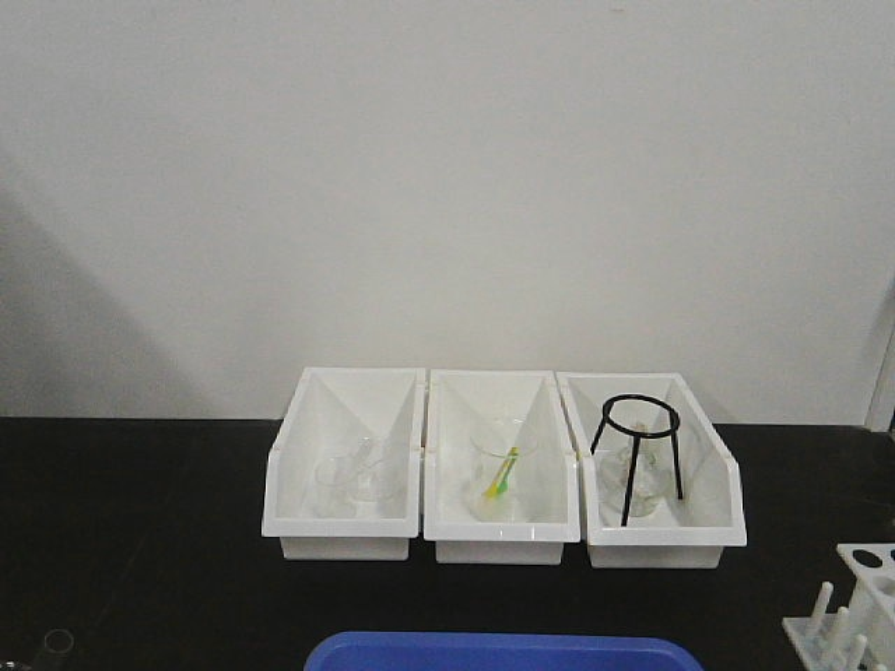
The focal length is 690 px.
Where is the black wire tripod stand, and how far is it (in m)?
(618, 399), 0.852 m
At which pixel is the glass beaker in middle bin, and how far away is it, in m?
(504, 450), 0.880 m
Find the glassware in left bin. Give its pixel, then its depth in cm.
(343, 488), 80.4 cm
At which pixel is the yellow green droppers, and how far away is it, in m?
(499, 482), 0.787 m
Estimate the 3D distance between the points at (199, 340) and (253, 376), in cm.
8.6
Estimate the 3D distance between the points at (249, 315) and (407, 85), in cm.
35.5
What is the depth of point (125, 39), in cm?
76.6
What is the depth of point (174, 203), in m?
0.850
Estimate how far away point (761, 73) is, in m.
0.774
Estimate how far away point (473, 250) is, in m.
0.861
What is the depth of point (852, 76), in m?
0.765
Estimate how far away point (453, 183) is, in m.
0.829
